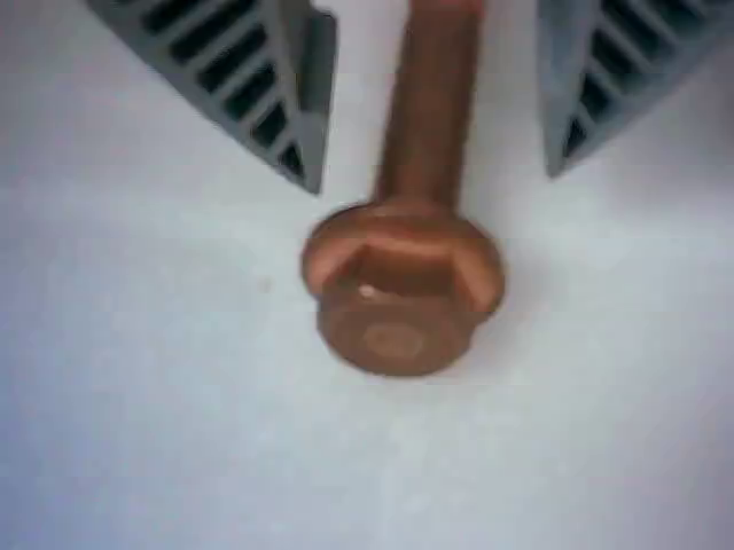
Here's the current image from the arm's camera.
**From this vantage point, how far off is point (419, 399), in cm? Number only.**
17.5

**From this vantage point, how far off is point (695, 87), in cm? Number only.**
13.5

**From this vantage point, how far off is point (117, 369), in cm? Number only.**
16.2

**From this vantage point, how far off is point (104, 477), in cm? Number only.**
18.0

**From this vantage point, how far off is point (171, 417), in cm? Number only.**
17.1

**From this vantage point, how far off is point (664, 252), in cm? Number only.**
15.6

